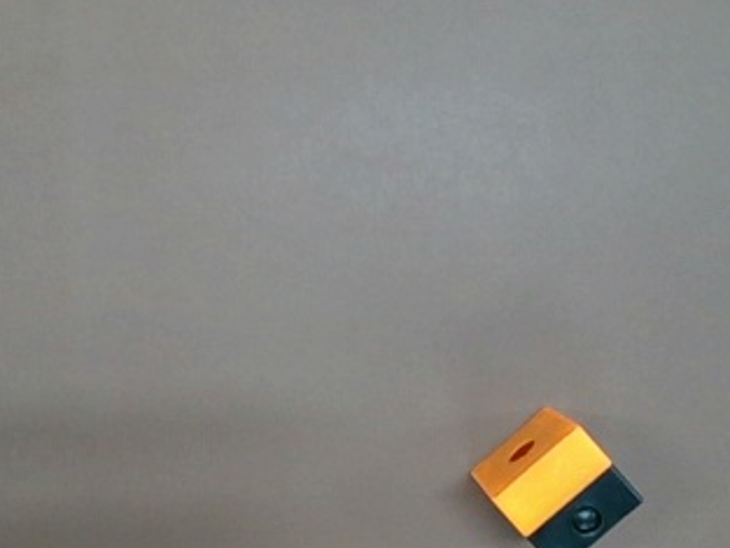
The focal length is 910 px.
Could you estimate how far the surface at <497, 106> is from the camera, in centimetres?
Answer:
~63.0cm
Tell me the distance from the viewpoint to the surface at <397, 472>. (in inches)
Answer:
~25.0in
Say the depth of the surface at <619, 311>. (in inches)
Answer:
~25.3in
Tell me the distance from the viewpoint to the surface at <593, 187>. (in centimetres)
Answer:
~63.8cm
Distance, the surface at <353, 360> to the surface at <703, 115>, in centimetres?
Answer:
~28.8cm
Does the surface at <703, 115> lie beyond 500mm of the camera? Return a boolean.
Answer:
true
